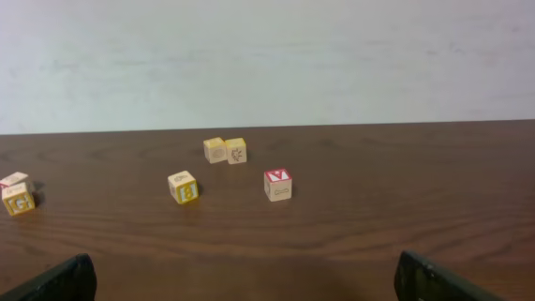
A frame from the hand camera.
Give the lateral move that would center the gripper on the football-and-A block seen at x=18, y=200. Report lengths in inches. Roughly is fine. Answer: 12in to the left
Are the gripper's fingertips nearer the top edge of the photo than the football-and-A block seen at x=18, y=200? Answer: no
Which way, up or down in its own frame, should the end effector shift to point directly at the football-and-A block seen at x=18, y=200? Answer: down
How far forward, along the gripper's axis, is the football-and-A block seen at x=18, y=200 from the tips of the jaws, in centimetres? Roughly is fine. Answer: roughly 28cm
